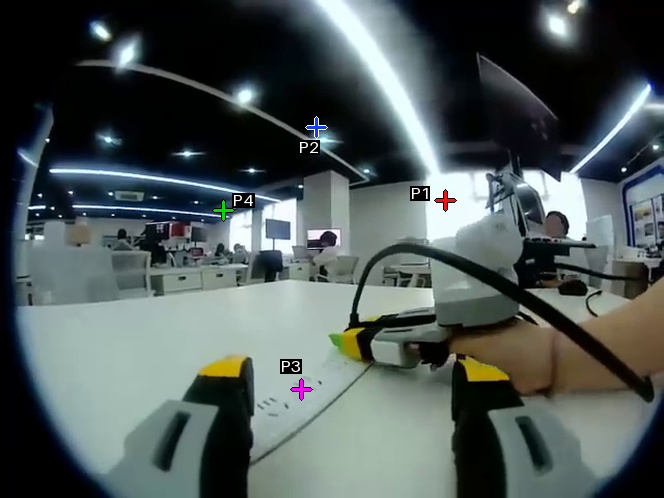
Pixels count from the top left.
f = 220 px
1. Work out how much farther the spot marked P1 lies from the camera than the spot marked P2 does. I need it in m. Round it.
1.5 m.
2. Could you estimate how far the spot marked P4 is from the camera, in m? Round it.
5.9 m.
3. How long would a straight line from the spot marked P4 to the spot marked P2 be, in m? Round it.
4.4 m.
